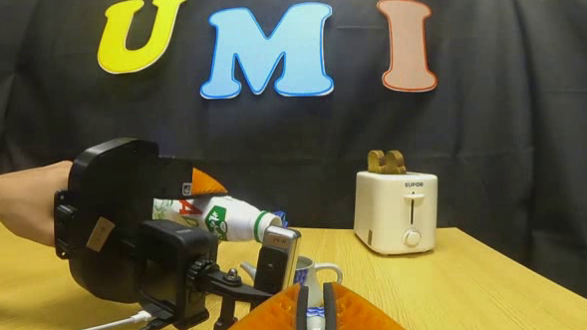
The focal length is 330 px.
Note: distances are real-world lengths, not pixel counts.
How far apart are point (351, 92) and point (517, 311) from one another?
2.203 feet

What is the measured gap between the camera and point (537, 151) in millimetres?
599

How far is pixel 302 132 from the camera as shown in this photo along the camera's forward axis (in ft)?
2.598

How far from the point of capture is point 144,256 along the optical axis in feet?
0.608

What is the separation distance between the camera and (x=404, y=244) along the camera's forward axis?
523 mm

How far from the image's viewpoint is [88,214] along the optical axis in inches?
7.10

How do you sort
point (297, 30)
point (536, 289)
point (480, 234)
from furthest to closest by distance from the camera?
point (297, 30)
point (480, 234)
point (536, 289)

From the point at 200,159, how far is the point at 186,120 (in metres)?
0.125

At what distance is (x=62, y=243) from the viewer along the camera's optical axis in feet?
0.565

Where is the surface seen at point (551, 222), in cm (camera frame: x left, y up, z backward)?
(-57.9, -15.9, -53.1)

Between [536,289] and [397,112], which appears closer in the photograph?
[536,289]

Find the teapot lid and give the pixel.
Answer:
[316, 326]

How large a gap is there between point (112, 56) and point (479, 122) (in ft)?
3.548

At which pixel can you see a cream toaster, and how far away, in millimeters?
(398, 211), 527 millimeters

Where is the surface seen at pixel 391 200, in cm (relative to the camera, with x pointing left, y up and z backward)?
(-16.9, -7.2, -53.1)

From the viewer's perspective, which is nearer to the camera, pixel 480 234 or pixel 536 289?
pixel 536 289

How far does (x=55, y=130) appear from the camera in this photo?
0.832 meters

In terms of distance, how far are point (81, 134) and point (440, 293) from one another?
1018 millimetres

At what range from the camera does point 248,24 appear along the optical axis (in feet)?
2.635
